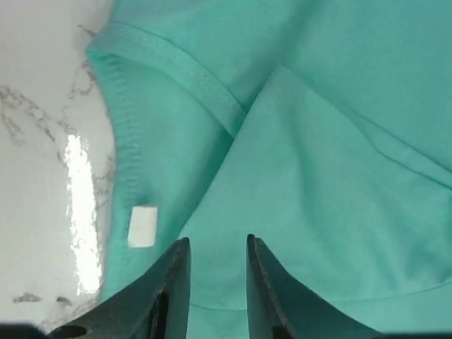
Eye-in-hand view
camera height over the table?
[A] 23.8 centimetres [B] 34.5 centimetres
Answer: A
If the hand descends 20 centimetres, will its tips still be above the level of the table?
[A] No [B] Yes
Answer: A
